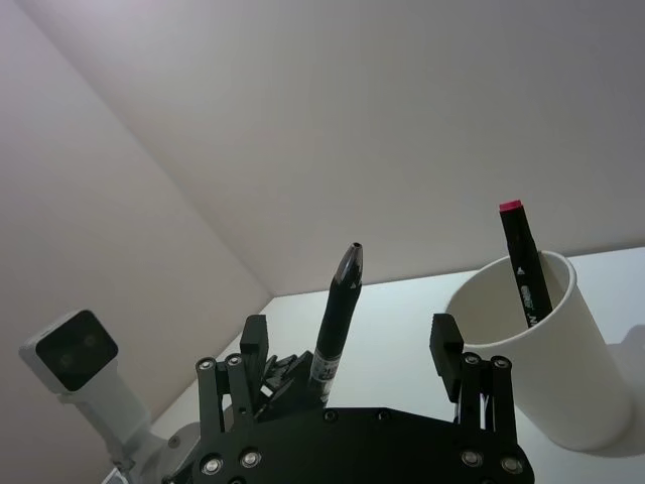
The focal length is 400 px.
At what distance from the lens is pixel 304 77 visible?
0.491 m

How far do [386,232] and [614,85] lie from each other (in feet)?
1.106

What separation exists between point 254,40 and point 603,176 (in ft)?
1.383

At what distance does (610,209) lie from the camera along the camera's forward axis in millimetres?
369

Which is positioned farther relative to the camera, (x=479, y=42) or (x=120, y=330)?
(x=120, y=330)

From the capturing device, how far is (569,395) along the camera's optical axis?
0.232 m

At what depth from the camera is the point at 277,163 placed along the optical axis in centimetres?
65.1

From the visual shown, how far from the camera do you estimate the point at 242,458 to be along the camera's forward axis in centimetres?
11.2

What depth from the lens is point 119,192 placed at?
0.875 meters

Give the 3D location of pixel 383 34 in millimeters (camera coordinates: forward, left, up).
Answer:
(393, -59, 207)

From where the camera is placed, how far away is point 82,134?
0.847 meters

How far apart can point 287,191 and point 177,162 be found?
1.105 ft

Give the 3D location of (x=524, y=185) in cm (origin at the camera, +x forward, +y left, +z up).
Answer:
(40.6, -20.6, 5.9)

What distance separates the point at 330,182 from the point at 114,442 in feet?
1.399

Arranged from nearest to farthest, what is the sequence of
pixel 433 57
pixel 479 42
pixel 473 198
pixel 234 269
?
pixel 479 42, pixel 433 57, pixel 473 198, pixel 234 269

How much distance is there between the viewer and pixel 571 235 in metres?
0.411
